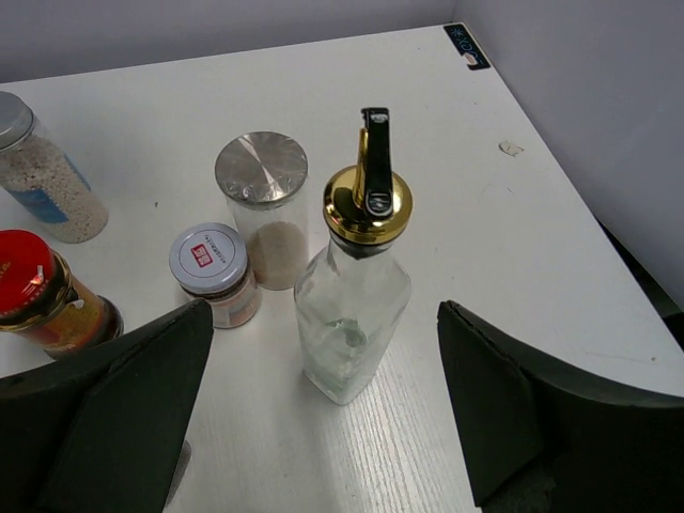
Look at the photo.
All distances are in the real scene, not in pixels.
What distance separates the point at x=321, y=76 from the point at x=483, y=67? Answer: approx 24.1cm
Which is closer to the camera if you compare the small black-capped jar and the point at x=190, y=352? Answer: I can't find the small black-capped jar in this picture.
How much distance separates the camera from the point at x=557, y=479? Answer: 6.9cm from the camera.
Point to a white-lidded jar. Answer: x=211, y=273
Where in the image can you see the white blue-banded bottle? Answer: x=42, y=181
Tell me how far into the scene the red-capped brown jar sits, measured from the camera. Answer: The depth is 27.8cm.
